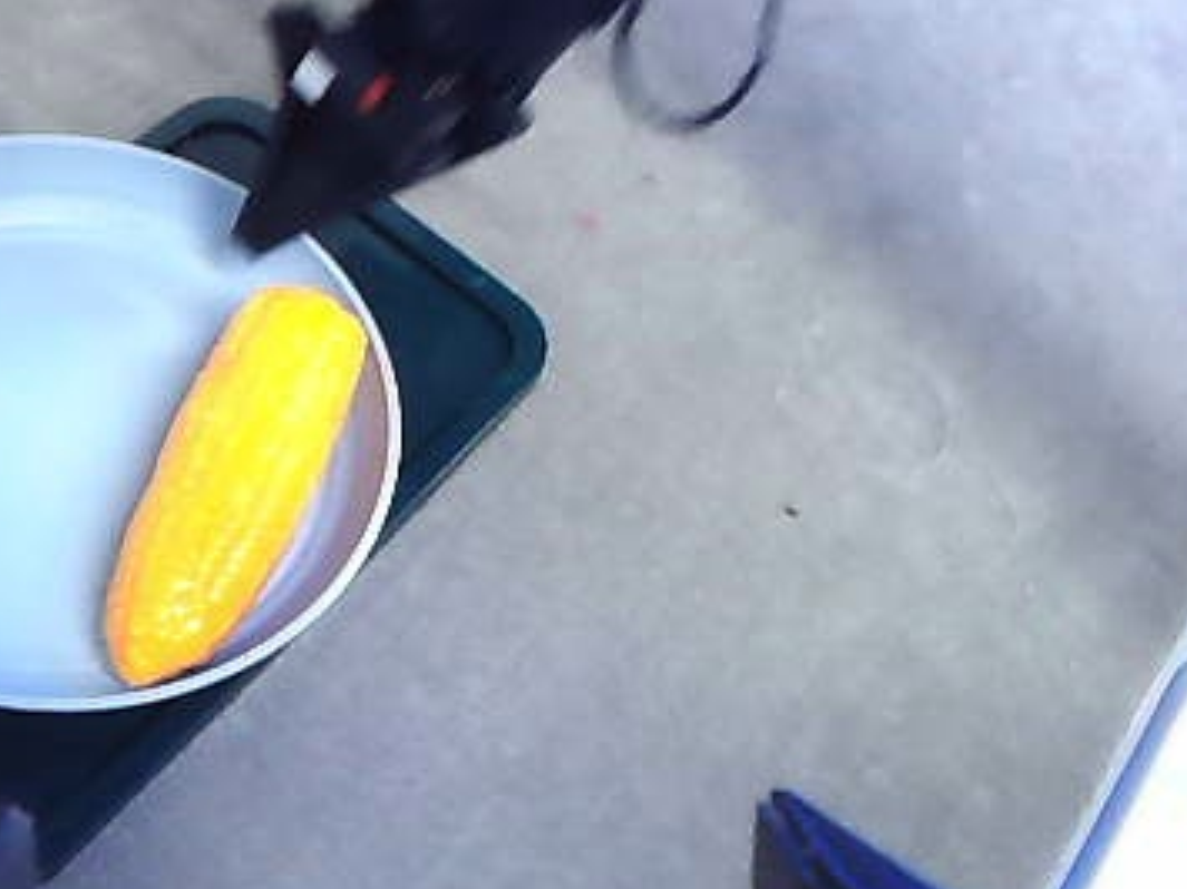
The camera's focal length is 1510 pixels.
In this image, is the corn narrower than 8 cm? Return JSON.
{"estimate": true}
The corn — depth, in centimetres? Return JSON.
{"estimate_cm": 45.0}
